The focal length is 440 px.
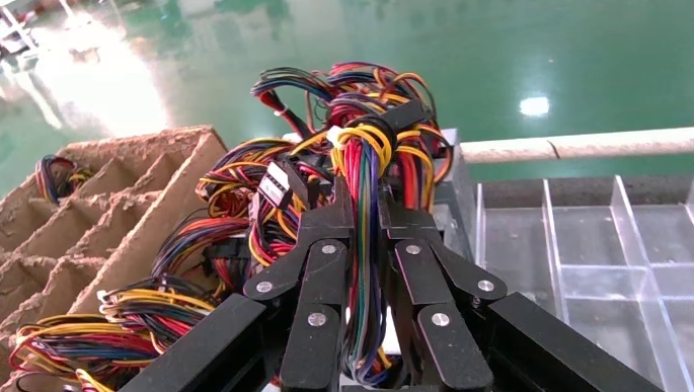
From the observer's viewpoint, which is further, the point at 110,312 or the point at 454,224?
the point at 454,224

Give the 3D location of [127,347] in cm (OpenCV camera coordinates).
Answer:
(-14.9, 10.3, 29.4)

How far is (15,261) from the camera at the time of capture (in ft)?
1.54

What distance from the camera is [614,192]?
52.4 centimetres

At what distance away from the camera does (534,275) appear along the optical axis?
48.4cm

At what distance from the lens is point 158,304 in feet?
0.83

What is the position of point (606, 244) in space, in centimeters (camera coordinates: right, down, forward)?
(28.5, 5.3, 49.3)

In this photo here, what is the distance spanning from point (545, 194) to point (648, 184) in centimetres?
12.4

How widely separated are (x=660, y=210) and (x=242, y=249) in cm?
47.0

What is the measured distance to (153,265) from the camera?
38.3 centimetres

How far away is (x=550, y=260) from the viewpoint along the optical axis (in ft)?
1.58

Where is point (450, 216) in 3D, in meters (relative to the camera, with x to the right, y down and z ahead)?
(0.092, 0.018, 0.401)

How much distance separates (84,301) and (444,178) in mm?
323

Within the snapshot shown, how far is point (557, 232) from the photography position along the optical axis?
1.708ft

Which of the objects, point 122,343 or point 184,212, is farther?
point 184,212

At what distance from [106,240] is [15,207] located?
173 millimetres

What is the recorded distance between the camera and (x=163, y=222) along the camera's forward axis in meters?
0.44

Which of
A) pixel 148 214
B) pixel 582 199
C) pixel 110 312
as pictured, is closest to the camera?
pixel 110 312

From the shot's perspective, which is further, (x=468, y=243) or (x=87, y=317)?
(x=468, y=243)

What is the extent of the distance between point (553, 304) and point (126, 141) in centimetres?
55.8

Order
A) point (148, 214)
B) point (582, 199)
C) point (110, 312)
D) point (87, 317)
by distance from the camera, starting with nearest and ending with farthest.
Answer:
point (110, 312) < point (87, 317) < point (148, 214) < point (582, 199)

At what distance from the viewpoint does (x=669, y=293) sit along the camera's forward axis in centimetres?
42.9

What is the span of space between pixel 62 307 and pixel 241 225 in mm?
212
